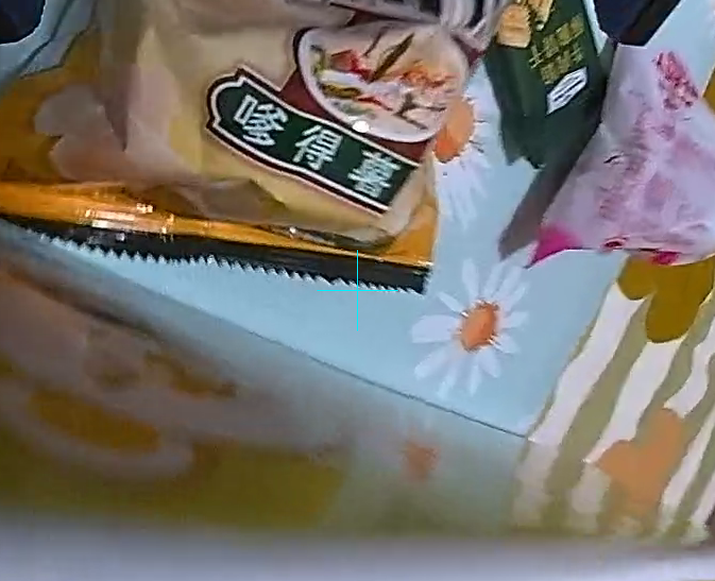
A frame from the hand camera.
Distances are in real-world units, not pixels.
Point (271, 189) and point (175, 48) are 0.026 metres apart.
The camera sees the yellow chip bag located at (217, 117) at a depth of 0.091 metres.
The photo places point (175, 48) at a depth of 0.089 metres.
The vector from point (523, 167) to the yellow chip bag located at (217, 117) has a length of 0.149 metres.
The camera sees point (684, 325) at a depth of 0.715 metres.
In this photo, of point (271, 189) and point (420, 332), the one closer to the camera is point (271, 189).
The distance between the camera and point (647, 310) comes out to 0.659 metres.
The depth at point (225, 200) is 0.100 metres.
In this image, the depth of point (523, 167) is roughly 0.217 metres.
